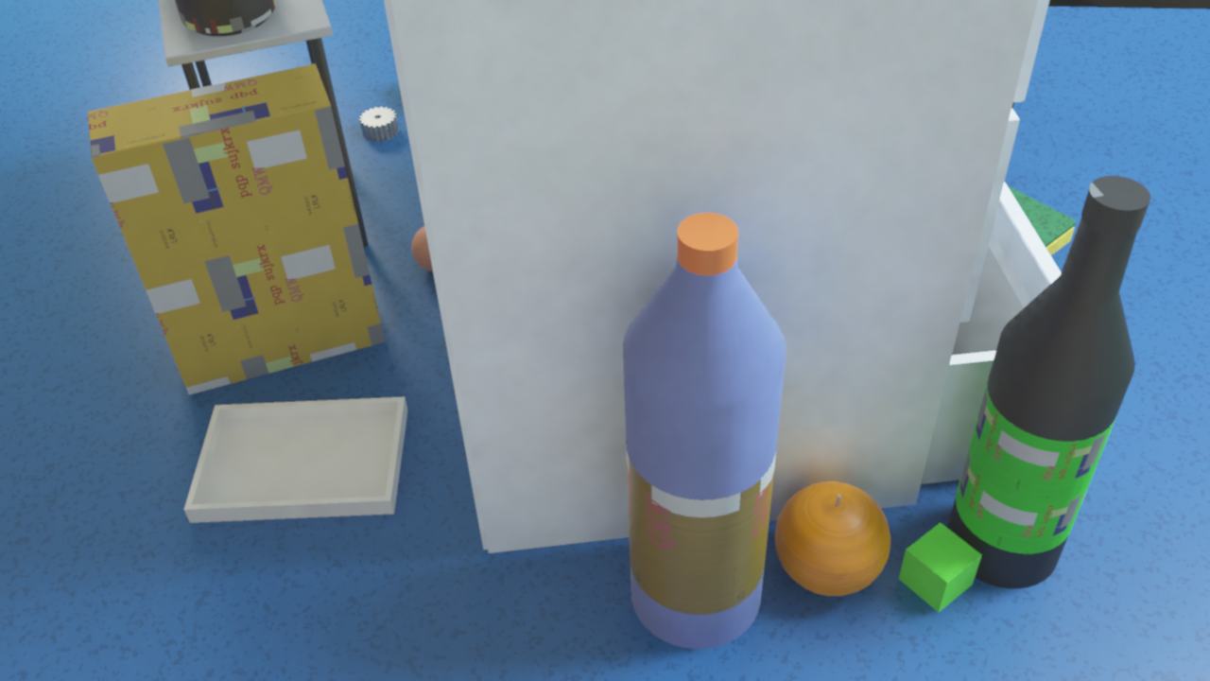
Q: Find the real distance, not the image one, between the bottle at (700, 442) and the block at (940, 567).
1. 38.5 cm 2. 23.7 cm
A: 2. 23.7 cm
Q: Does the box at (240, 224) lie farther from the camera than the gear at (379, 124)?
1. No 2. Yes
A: 1. No
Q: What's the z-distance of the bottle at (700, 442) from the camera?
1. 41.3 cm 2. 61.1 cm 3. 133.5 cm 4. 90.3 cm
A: 2. 61.1 cm
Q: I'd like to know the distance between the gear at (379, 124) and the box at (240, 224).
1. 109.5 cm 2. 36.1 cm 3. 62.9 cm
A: 2. 36.1 cm
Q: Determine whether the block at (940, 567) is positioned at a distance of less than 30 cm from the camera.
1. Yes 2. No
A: 2. No
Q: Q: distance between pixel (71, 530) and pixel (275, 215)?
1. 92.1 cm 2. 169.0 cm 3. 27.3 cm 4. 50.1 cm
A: 3. 27.3 cm
